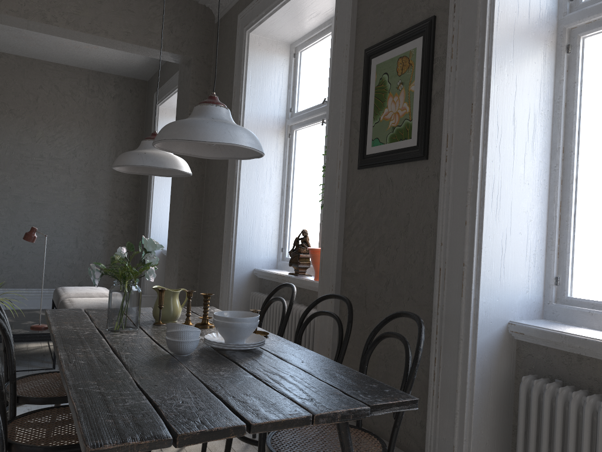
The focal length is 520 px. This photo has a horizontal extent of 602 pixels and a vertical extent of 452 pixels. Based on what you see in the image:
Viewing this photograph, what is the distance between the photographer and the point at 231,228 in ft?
13.5

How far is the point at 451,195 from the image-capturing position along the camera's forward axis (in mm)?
2040

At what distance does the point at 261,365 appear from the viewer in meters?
1.80

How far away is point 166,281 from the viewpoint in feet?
16.7

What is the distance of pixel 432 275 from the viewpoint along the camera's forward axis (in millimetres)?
2147

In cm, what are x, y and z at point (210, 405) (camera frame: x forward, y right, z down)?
(135, -29, 47)

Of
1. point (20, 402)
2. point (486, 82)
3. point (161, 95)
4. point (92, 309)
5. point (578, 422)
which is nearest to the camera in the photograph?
point (578, 422)

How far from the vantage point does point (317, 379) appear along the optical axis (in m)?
1.67

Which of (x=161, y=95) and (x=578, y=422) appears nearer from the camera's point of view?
(x=578, y=422)

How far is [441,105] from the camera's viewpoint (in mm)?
2164

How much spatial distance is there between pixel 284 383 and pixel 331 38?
9.25 ft

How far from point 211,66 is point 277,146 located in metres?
1.27

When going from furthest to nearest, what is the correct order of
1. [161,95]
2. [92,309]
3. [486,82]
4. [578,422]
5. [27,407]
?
1. [161,95]
2. [27,407]
3. [92,309]
4. [486,82]
5. [578,422]

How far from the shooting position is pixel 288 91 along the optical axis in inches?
170

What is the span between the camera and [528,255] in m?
2.06

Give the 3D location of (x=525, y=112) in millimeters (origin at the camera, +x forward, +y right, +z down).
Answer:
(2039, 792, -445)

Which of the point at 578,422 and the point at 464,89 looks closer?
the point at 578,422

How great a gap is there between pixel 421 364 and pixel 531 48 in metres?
1.35

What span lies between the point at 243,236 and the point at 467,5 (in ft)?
8.48

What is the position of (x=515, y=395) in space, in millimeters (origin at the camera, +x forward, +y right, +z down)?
(2014, 744, 654)

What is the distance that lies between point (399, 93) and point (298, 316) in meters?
1.62

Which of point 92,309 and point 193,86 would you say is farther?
point 193,86

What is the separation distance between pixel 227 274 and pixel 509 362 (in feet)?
8.55
